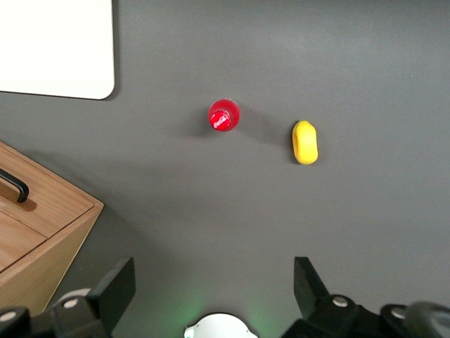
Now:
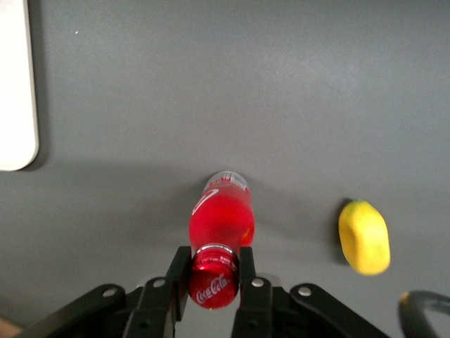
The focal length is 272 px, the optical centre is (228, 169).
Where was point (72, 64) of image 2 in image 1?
[135, 35]
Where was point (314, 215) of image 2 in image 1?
[277, 131]
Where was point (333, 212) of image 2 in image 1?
[289, 129]
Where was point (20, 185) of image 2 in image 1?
[102, 109]
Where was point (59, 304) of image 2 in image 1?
[122, 185]
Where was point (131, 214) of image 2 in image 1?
[167, 128]
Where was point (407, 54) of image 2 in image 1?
[333, 31]
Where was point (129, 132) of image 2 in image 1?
[167, 77]
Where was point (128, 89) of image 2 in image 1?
[167, 50]
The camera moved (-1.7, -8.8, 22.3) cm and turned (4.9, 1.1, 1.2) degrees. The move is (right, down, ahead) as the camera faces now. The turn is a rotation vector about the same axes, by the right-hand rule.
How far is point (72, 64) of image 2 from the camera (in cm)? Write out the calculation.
In image 1: (135, 35)
Lens distortion: small
Corrected for the turn = (135, 35) rotated by (-4.9, -1.1, -1.2) degrees = (130, 64)
Shift in x = 130 - 72 = 58 px
Pixels from centre = 130 - 228 = -98 px
Depth = (focal length × move right - pixels from centre × move ahead) / shift = (272 × (-1.7) - (-98) × 22.3) / 58 = (-462.4 - (-2185.4)) / 58 = 1723 / 58 = 29.7 cm
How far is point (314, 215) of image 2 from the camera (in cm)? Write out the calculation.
In image 1: (277, 131)
Lens distortion: small
Corrected for the turn = (277, 131) rotated by (-4.9, -1.1, -1.2) degrees = (271, 154)
Shift in y = 154 - 215 = -61 px
Pixels from centre = 154 - 169 = -15 px
Depth = (focal length × move down - pixels from centre × move ahead) / shift = (272 × (-8.8) - (-15) × 22.3) / (-61) = (-2393.6 - (-334.5)) / (-61) = -2059.1 / (-61) = 33.8 cm
